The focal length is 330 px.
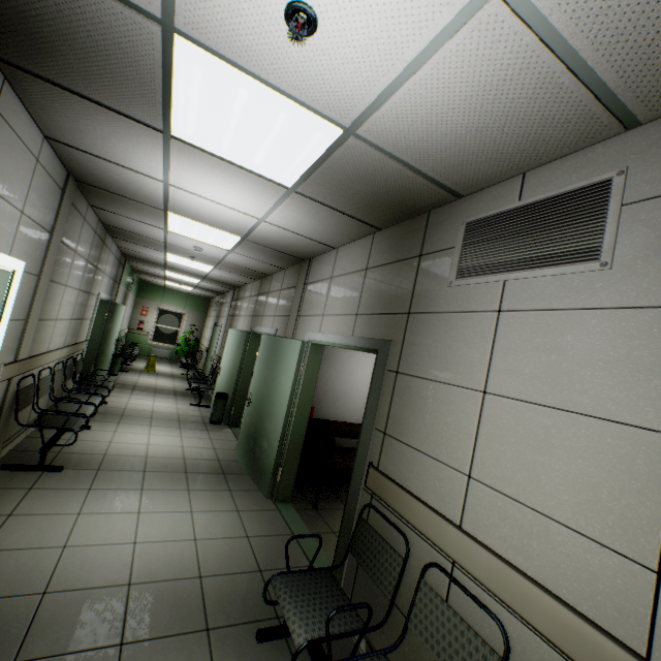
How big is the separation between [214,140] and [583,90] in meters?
2.18

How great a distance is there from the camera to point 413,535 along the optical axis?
214 centimetres

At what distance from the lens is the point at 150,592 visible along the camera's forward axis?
240cm

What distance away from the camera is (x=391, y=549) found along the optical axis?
212 cm

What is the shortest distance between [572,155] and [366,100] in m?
1.15

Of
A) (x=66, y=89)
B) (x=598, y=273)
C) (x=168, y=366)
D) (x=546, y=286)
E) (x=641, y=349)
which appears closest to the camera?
(x=641, y=349)

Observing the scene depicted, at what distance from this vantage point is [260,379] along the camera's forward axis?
5133 millimetres

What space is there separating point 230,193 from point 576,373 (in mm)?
3127

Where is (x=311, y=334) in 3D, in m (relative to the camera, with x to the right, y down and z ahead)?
(-0.25, 0.05, 4.25)

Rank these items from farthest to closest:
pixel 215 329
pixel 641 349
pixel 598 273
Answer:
pixel 215 329 → pixel 598 273 → pixel 641 349

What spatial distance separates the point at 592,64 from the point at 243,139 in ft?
6.36

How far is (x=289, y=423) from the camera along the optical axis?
4.21 metres

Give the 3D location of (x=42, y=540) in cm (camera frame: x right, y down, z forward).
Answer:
(-233, 170, 267)

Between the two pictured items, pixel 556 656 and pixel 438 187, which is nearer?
pixel 556 656

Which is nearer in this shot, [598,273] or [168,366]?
[598,273]

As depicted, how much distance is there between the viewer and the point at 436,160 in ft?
6.79

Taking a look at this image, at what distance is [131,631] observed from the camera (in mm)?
2078

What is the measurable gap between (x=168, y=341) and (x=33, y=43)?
14.7 metres

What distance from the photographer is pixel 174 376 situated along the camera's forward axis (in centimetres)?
1173

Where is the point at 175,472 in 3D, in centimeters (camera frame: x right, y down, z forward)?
(-206, 188, 437)

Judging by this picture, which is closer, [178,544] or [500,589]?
[500,589]

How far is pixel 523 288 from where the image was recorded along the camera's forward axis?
1860 mm

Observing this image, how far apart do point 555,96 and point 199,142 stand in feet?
7.30
